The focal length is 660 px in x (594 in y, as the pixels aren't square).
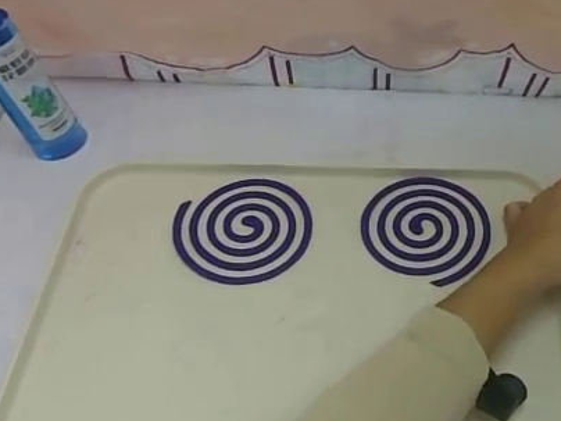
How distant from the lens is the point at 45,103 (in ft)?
2.07

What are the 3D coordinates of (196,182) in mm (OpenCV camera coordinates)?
(-75, -30, 655)

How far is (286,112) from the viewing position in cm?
70.1

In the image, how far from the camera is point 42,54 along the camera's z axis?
70.1 centimetres

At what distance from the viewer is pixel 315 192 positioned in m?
0.63

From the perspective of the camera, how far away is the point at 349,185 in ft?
2.06

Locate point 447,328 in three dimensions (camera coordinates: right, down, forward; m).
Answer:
(0.106, 0.084, 0.423)

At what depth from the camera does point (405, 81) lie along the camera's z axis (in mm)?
682

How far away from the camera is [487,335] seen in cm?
44.5

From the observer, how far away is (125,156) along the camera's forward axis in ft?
2.25

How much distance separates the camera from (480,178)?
61.1cm
